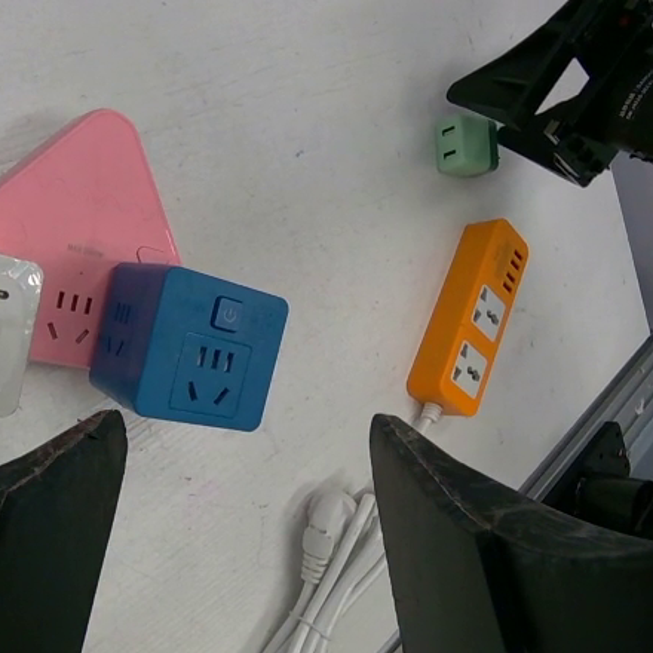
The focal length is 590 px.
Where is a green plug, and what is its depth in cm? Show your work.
Pixel: (466, 140)
Edges: (437, 145), (496, 145)
Size in the image = 496 − 437 = 59 px
Physical size ≈ 4.5 cm
Depth = focal length × physical size / size in the image = 590 × 4.5 / 59 = 45.0 cm
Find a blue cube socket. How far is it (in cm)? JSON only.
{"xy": [190, 340], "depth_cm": 22.5}
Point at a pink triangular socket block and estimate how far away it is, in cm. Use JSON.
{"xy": [77, 211], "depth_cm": 25.4}
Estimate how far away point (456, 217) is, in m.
0.471
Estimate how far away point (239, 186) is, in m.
0.352
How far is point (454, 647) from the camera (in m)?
0.081
